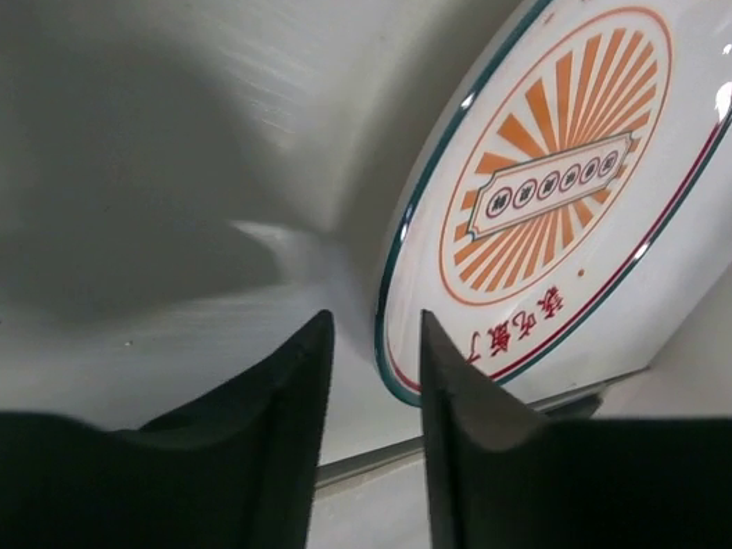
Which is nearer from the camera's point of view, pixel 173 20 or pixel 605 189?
pixel 173 20

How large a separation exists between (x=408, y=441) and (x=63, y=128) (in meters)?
0.235

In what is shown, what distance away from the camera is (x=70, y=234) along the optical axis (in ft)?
0.346

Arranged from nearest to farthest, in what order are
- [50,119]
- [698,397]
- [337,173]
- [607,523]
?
[607,523] → [50,119] → [337,173] → [698,397]

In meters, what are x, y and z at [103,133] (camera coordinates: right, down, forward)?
(-0.046, -0.025, 0.098)

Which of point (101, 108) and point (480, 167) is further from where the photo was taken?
point (480, 167)

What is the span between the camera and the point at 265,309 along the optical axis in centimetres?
15.2

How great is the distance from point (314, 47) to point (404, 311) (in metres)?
0.095

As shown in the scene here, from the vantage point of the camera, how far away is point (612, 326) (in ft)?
1.377

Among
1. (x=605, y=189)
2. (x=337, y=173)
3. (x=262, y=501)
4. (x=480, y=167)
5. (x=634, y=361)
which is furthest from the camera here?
(x=634, y=361)

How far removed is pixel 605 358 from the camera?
47.5 centimetres

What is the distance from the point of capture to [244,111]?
112 millimetres

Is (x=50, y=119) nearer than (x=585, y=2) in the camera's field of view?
Yes

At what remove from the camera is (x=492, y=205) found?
18.3 cm

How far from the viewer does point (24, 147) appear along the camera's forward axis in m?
0.091

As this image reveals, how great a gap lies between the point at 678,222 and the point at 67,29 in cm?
38.7

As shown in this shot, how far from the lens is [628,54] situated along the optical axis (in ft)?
0.580

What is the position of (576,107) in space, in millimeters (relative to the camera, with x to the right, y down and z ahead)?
(71, -56, 177)

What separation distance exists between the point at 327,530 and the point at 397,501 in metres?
0.059

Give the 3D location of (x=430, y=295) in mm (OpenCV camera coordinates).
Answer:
(23, 8, 192)

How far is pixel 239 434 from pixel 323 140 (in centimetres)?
7.8

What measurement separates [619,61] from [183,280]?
0.153m

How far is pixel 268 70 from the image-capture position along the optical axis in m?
0.109
